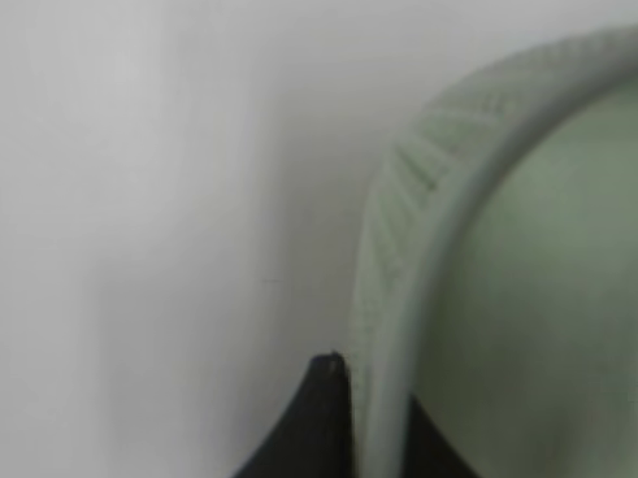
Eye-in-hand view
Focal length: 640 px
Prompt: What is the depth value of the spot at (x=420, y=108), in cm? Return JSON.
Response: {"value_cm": 16.4}

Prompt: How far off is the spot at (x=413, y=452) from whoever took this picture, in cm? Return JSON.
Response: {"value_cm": 8.4}

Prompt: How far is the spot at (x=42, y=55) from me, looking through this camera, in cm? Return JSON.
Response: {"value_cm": 15.9}

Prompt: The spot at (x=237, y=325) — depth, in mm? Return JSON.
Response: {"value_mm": 177}

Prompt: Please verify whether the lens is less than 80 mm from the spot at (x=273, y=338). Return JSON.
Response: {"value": false}

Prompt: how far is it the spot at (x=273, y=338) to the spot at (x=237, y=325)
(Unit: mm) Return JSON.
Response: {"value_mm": 11}

